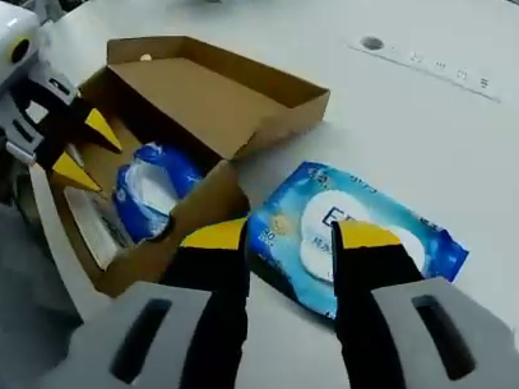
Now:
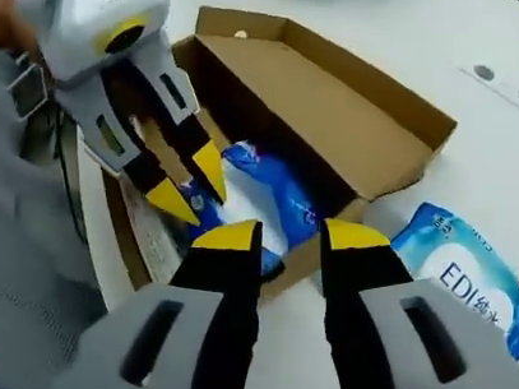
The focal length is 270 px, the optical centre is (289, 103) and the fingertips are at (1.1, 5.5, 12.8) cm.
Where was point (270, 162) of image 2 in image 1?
[172, 154]
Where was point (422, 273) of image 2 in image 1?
[304, 220]
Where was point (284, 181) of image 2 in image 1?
[181, 165]
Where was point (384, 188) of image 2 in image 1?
[241, 148]
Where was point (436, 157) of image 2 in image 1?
[319, 123]
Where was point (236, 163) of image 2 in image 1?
[145, 158]
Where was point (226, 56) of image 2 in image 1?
[131, 78]
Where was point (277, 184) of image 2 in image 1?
[175, 167]
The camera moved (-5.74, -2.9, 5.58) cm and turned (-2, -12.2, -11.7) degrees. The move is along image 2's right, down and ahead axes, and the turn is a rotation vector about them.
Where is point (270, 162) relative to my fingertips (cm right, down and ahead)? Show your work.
In image 1: (172, 154)
Lens distortion: too large to triangulate
Depth ≈ 22.0 cm
Right of the camera = (x - centre x) × depth / focal length = (270 - 289) × 22.0 / 270 = -1.5 cm
Down from the camera = (y - centre y) × depth / focal length = (162 - 103) × 22.0 / 270 = 4.8 cm
From the fingertips = (right, down, depth) - fingertips = (-1.5, 4.8, 22.0) - (1.1, 5.5, 12.8) = (-2.6, -0.7, 9.2) cm
Between the fingers? no
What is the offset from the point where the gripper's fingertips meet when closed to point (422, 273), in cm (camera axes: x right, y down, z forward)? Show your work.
In image 1: (304, 220)
Lens distortion: too large to triangulate
Depth ≈ 14.5 cm
Right of the camera ≈ 9.4 cm
Down from the camera ≈ 12.0 cm
From the fingertips = (right, down, depth) - fingertips = (9.4, 12.0, 14.5) - (1.1, 5.5, 12.8) = (8.3, 6.5, 1.7) cm
Between the fingers? no
